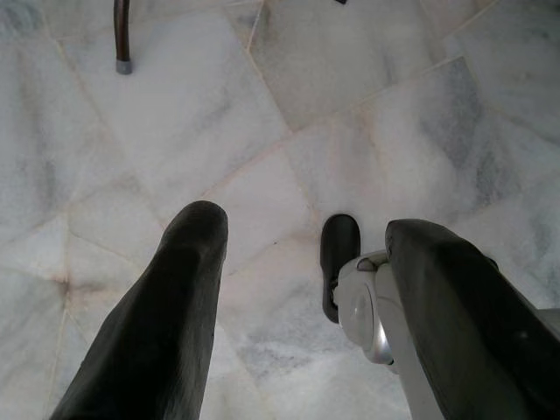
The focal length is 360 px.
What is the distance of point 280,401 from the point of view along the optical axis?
0.651 m

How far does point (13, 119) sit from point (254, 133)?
1.433ft

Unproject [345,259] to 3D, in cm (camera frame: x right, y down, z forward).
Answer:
(10.4, 8.3, 59.6)

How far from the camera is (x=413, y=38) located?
2.055ft

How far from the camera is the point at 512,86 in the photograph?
62.9 cm

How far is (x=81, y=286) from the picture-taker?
2.132 feet

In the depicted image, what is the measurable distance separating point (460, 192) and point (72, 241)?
0.713 meters

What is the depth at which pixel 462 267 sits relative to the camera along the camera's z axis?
0.070m

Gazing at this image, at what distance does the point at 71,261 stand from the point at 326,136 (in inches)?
20.43

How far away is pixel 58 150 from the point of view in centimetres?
63.9

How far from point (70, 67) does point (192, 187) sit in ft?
1.006

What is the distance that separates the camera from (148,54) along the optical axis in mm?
629

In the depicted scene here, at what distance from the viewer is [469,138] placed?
63.3 cm

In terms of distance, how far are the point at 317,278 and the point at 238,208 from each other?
190mm

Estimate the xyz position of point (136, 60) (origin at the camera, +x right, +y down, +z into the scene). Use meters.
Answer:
(-0.263, -0.267, 0.630)

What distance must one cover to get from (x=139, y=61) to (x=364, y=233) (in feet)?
1.661

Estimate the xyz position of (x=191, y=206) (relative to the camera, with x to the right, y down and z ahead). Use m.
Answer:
(-0.026, -0.001, 0.100)

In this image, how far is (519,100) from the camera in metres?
0.630
